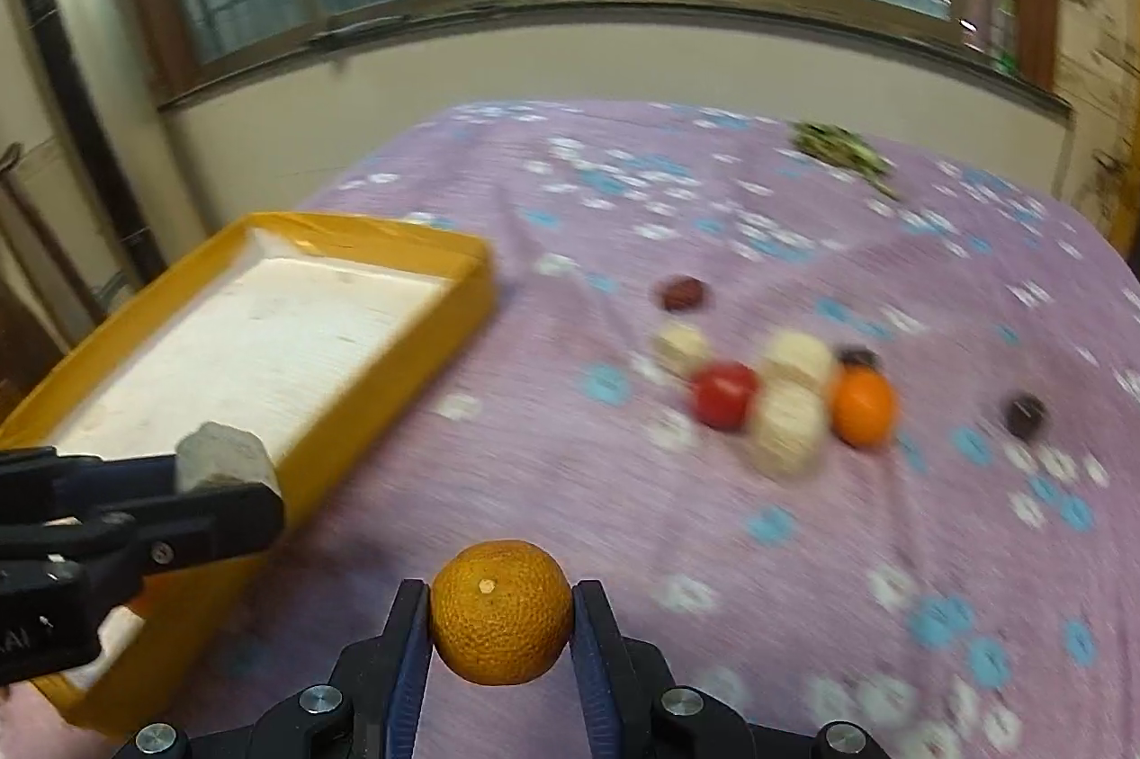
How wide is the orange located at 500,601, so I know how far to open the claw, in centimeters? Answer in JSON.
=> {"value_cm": 3}
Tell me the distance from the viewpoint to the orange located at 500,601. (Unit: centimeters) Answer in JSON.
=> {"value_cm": 10}
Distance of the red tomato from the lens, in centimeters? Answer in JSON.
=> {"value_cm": 21}
